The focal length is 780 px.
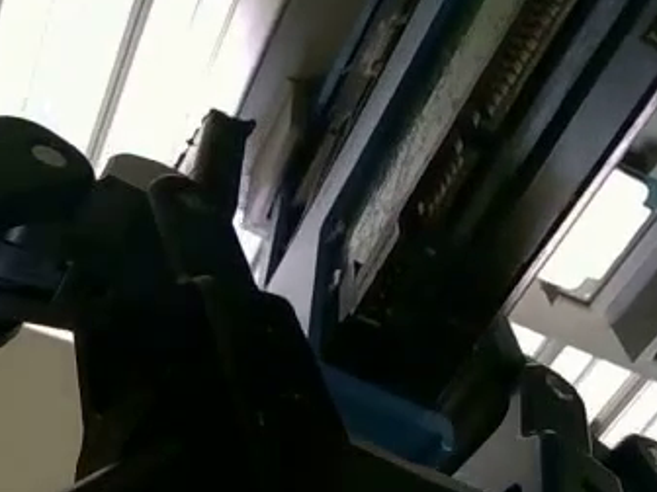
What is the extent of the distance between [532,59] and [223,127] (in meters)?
0.071

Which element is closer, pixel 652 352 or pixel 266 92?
pixel 266 92

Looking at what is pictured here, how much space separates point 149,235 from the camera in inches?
4.26

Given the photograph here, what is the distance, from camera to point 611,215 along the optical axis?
244mm

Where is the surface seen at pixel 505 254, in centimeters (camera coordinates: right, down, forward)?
(2.1, 0.1, 9.5)

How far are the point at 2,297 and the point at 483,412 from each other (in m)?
0.073

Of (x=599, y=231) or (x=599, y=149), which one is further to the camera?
(x=599, y=231)

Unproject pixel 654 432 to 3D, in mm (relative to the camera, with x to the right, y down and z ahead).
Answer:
(132, 76, 316)

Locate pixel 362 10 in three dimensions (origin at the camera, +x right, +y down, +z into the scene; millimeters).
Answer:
(9, -64, 213)

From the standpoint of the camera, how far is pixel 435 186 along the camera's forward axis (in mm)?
94

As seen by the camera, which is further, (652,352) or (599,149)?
(652,352)

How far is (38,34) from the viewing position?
231mm

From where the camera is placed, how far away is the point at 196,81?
0.781ft

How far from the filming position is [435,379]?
4.14 inches

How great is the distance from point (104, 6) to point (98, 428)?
0.532ft

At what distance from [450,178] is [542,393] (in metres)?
0.045

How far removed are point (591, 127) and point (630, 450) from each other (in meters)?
0.056

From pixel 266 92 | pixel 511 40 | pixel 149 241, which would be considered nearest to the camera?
pixel 511 40

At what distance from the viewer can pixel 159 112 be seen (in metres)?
0.244

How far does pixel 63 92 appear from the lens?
24.1 cm

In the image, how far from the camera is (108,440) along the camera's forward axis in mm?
96

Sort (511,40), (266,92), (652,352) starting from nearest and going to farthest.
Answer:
1. (511,40)
2. (266,92)
3. (652,352)
